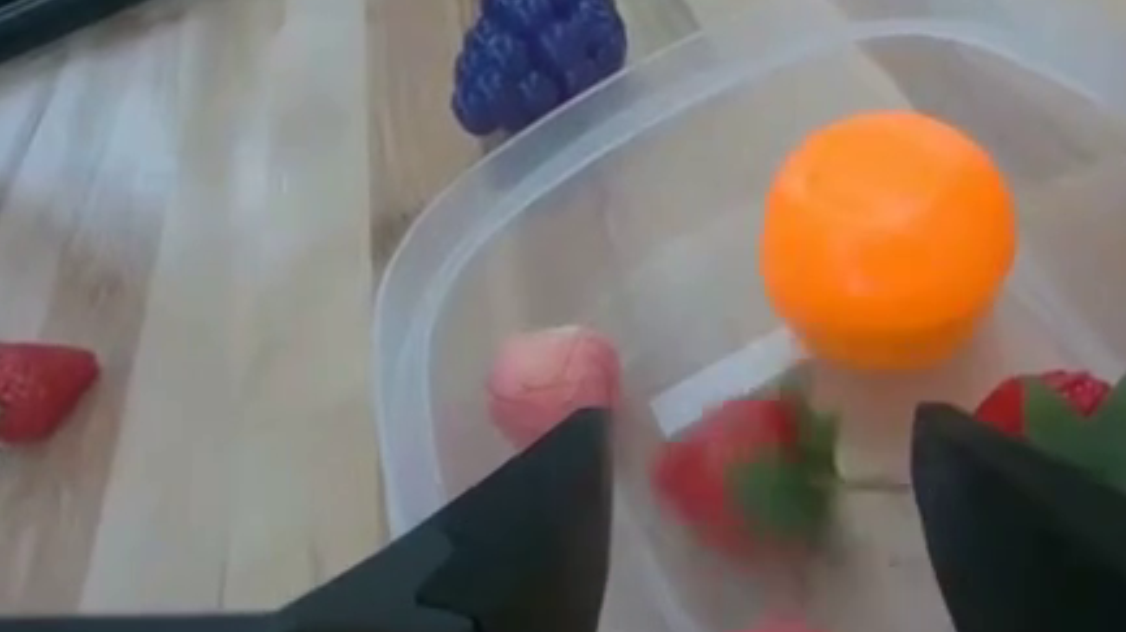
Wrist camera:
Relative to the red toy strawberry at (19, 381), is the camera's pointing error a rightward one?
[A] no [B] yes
[B] yes
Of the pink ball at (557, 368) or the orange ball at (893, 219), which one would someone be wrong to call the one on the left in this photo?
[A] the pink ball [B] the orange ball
[B] the orange ball
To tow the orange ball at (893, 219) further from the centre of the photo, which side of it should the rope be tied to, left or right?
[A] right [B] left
[A] right
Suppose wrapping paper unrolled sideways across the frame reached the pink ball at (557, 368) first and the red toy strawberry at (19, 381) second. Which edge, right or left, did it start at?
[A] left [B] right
[B] right
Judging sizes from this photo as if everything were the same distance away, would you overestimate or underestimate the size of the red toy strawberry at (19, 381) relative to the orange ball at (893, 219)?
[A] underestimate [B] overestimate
[A] underestimate
